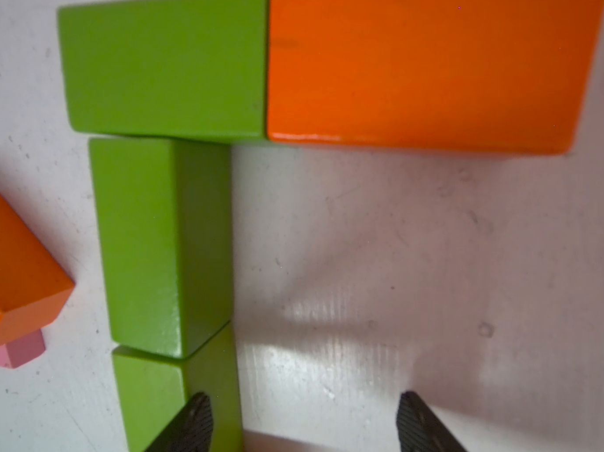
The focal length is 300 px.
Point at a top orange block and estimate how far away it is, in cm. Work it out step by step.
Pixel: (434, 62)
Opposite edges: (269, 59), (589, 65)
Size in the image = sqrt((589 - 269)^2 + (65 - 59)^2) = 320 px
Real size: about 6.0 cm
Depth = focal length * real size / size in the image = 300 * 6.0 / 320 = 5.6 cm
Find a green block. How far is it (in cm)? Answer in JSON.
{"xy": [165, 60], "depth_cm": 7.2}
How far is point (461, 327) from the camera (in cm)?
9.4
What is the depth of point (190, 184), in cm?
8.6
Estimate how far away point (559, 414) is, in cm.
9.1
